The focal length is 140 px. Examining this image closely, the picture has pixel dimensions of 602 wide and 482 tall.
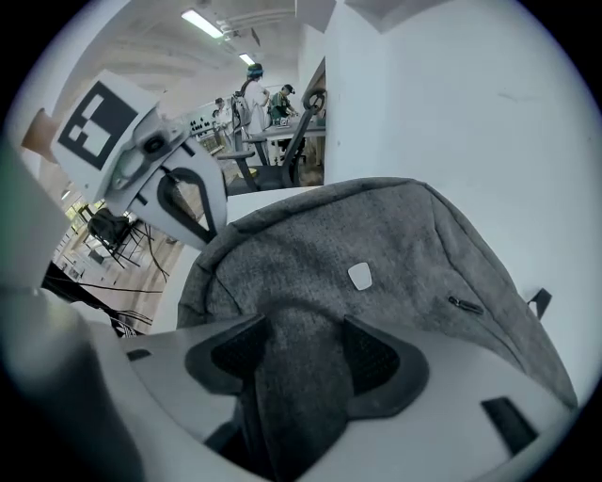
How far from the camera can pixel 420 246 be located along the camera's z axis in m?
0.110

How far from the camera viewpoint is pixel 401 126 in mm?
392

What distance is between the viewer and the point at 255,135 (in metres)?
1.248

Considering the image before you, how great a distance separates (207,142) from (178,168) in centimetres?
539.8

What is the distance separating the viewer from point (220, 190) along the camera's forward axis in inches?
4.95

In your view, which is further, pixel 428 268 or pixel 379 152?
pixel 379 152

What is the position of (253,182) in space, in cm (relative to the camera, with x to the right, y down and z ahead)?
(-35.4, -44.0, 95.0)

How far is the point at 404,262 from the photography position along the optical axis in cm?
11.1

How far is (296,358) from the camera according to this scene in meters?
0.087

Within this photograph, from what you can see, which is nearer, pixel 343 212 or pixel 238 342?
pixel 238 342

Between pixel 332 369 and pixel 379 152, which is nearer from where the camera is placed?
pixel 332 369

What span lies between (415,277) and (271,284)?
0.126 metres

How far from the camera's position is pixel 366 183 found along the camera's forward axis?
0.128 metres

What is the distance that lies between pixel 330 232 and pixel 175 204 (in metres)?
0.156

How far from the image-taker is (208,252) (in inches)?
4.44

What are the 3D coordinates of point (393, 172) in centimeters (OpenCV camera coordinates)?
(39.4, -30.5, 51.8)

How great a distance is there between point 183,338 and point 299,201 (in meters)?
0.120
